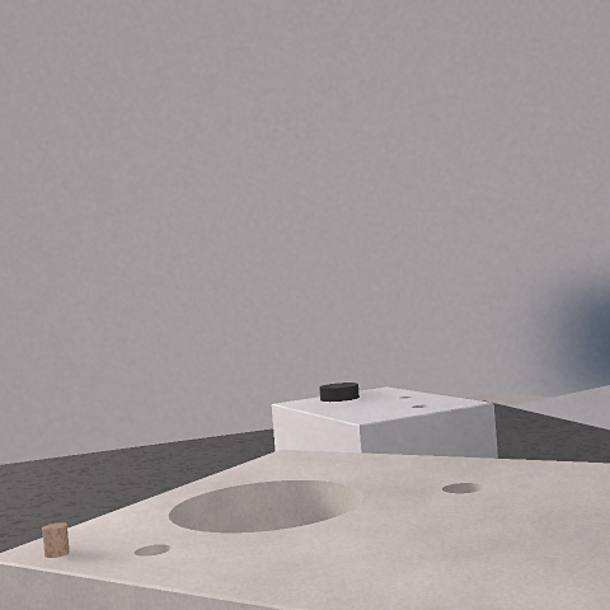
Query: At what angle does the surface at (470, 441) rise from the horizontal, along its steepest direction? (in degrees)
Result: 90
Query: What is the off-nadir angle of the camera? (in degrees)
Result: 88
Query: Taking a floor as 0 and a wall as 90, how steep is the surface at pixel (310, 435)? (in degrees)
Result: 90
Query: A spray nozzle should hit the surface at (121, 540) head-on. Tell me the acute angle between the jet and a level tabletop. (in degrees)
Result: 90
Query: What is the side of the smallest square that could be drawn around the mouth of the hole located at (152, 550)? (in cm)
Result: 0.8
